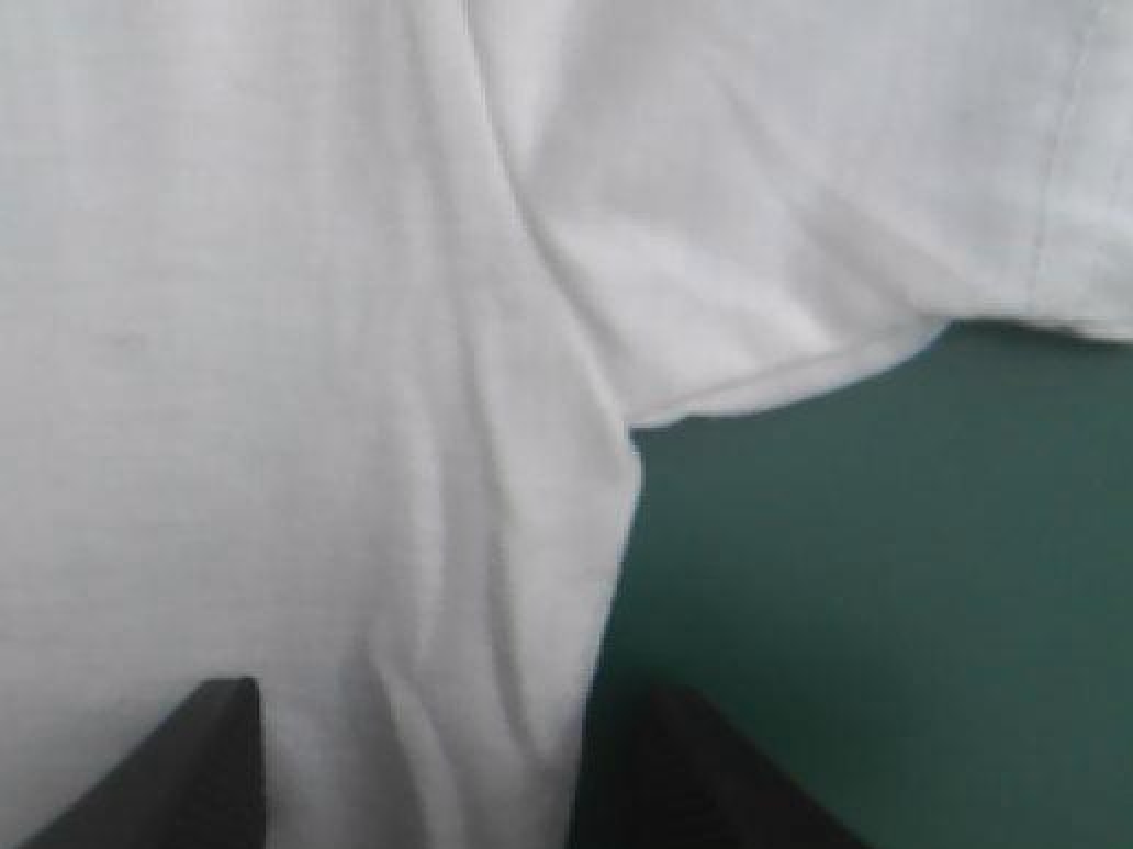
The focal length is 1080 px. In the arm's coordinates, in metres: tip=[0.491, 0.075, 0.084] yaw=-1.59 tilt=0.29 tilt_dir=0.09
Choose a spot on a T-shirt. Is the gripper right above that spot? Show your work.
T-shirt: at (135, 330)
Going straight down, the gripper lands at: (448, 760)
Error right in the image ≈ -0.036 m
Error up in the image ≈ 0.048 m
Image right, in the arm's axes = (cos(yaw), sin(yaw)) = (cos(-1.59), sin(-1.59)) = (-0.019, -1.000)
Image up, in the arm's axes = (-sin(yaw), cos(yaw)) = (1.000, -0.019)
Move = error right · image right + error up · image up = -0.036 · (-0.019, -1.000) + 0.048 · (1.000, -0.019) = (0.049, 0.035) m
New position = tip + move = (0.491, 0.075) + (0.049, 0.035) = (0.540, 0.110) m
Distance to move = √(0.049² + 0.035²) = 0.060 m
Lined up (within 0.02 m)? 0.060 ≥ 0.02, so no
